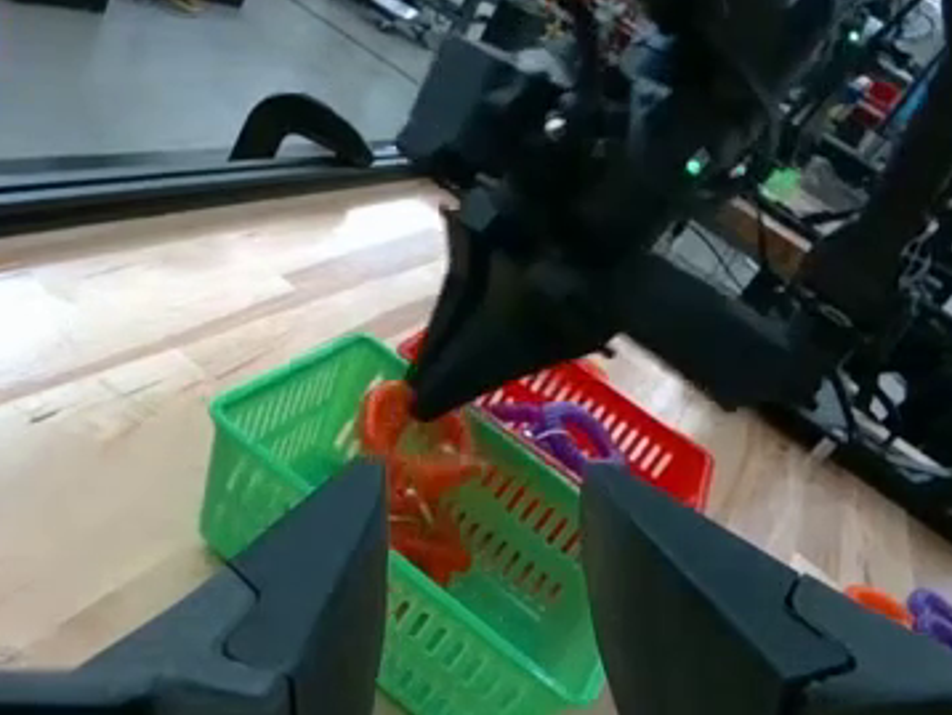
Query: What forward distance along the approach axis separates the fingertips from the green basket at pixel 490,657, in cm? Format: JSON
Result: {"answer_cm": 10.8}
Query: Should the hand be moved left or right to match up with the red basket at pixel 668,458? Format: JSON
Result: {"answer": "right"}
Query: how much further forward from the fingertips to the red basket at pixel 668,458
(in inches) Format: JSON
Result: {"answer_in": 11.6}
